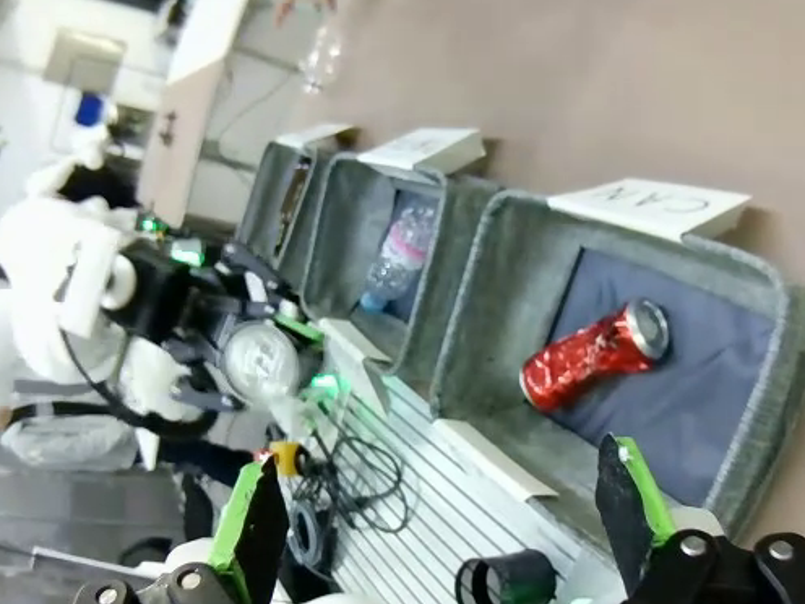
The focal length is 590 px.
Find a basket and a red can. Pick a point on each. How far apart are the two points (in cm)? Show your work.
Basket: pixel (749, 431), depth: about 30.5 cm
Red can: pixel (594, 354), depth: about 46.6 cm
Gap in the image plane: about 6.3 cm
Depth gap = 46.6 - 30.5 = 16.1 cm
Distance = sqrt(gap in the image plane^2 + depth gap^2) = sqrt(6.3^2 + 16.1^2) = 17.3 cm
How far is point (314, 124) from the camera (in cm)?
108.5
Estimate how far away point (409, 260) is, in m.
0.702
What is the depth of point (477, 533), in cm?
78.7
